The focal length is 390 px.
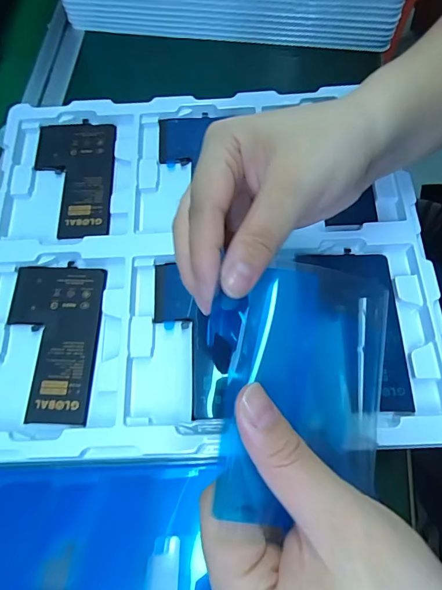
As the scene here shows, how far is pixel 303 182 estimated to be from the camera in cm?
16.7

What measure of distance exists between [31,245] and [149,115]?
14.7 centimetres

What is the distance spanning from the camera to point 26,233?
292 millimetres

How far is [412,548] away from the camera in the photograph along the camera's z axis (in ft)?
0.44

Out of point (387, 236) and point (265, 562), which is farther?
point (387, 236)

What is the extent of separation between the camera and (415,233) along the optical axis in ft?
0.92

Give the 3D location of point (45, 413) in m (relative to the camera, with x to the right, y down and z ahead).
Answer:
(-0.112, 0.076, 0.247)

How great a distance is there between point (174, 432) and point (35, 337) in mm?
119

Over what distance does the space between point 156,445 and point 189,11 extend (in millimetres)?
384

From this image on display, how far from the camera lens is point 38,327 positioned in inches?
10.57

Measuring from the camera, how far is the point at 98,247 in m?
0.28

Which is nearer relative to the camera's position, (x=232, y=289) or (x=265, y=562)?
(x=265, y=562)

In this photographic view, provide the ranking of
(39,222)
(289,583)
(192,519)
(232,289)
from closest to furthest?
(289,583) < (232,289) < (192,519) < (39,222)

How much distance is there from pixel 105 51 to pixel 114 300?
1.026 ft

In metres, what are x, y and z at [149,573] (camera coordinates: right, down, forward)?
(-0.039, 0.152, 0.210)

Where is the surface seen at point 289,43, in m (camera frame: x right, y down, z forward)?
(0.067, -0.247, 0.378)

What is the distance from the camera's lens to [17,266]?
0.28 meters

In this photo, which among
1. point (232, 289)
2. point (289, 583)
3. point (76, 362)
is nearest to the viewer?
point (289, 583)

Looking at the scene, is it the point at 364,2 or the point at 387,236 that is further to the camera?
the point at 364,2

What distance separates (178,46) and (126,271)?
10.69 inches

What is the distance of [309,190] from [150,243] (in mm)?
144

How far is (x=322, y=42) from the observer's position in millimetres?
371

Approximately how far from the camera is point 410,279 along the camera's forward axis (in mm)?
269
